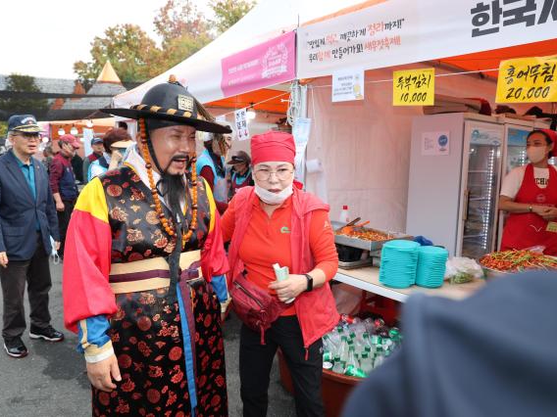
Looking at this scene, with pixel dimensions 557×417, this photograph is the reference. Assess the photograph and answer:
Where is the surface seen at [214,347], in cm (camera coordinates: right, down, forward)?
(-34, 73, 207)

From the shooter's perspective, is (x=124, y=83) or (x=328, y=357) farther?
(x=124, y=83)

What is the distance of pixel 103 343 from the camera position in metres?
1.62

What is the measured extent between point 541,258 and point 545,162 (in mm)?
1646

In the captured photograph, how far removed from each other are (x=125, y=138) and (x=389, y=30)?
3.02 meters

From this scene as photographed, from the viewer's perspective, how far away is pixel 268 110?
25.3 feet

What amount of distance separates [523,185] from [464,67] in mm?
1664

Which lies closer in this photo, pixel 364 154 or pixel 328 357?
pixel 328 357

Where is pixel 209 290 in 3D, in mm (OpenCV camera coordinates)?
(-363, 429, 2075)

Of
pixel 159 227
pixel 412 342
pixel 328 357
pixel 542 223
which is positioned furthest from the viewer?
pixel 542 223

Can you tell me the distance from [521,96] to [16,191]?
3.96 meters

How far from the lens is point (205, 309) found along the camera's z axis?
200 centimetres

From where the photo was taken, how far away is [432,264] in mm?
2719

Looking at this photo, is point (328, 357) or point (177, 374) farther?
point (328, 357)

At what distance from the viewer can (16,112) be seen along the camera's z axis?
39.6 ft

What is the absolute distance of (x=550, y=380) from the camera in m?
0.33

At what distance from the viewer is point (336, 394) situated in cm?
272

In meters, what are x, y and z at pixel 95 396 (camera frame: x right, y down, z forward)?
(-0.84, 0.86, 1.80)

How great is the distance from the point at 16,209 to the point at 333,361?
9.98ft

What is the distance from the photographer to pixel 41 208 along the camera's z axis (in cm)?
377

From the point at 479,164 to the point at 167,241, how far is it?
14.9 ft

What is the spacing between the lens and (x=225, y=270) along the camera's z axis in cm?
220

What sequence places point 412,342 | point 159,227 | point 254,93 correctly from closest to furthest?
point 412,342
point 159,227
point 254,93
